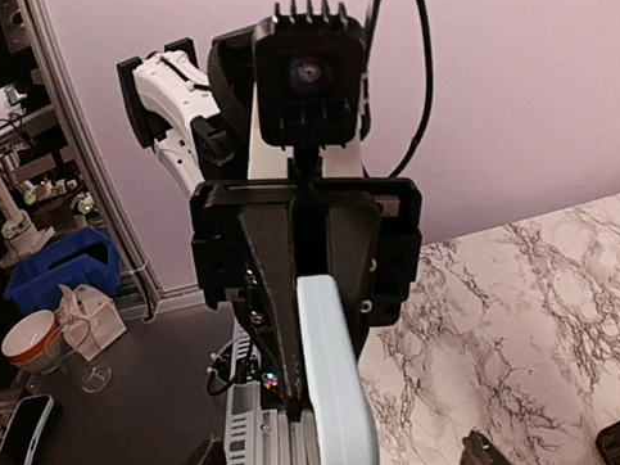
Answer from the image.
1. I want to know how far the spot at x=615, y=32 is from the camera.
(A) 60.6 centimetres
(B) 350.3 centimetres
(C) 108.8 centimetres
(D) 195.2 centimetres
A
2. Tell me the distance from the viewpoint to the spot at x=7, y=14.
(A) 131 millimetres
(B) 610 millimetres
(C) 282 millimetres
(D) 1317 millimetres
B
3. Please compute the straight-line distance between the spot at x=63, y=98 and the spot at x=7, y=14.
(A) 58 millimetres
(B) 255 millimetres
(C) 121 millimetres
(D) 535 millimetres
B
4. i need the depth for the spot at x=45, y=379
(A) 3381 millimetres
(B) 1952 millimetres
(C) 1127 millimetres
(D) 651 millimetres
D
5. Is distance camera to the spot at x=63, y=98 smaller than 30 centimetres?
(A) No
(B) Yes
A
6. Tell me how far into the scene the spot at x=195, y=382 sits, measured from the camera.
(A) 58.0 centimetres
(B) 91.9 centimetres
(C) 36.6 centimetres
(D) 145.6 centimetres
A
